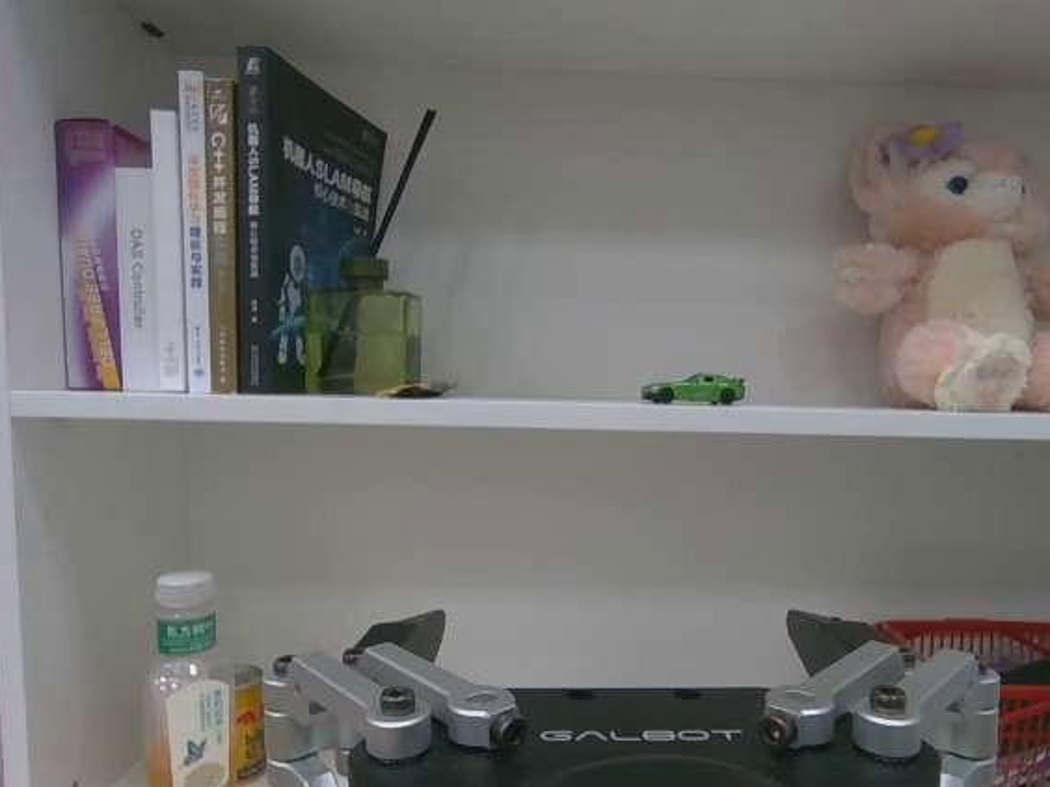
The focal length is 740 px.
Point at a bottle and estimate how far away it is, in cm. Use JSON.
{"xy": [190, 717], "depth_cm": 54.9}
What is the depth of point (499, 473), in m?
0.761
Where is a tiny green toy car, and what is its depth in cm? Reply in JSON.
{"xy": [693, 387], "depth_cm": 57.6}
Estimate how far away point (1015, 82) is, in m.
0.718
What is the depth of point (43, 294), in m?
0.540
